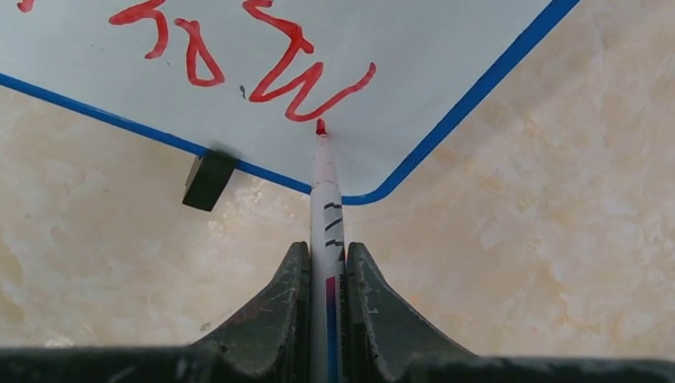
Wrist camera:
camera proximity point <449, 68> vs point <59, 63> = point <449, 68>
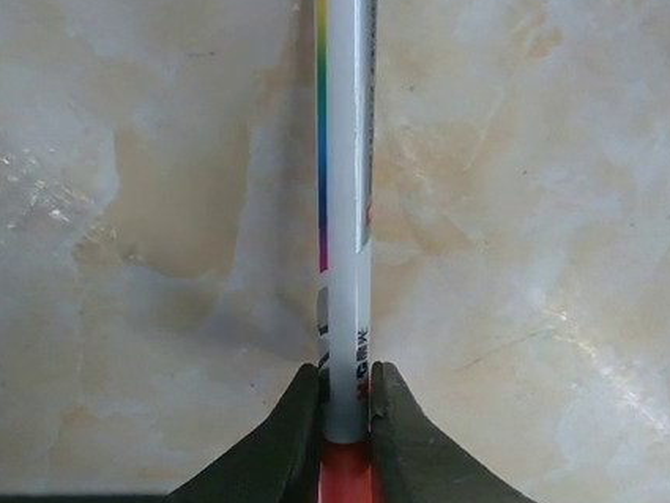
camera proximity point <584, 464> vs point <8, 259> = point <8, 259>
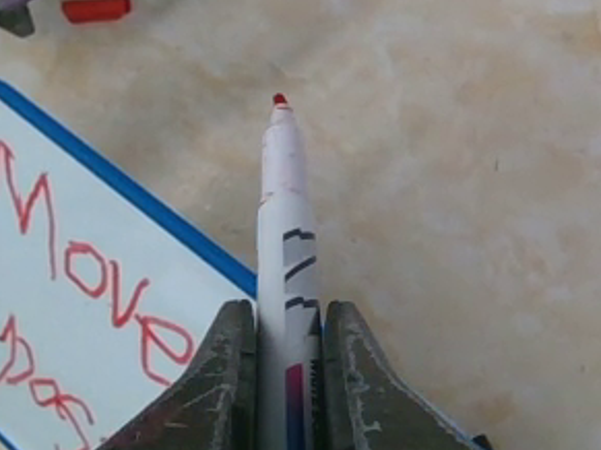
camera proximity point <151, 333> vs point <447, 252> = point <151, 333>
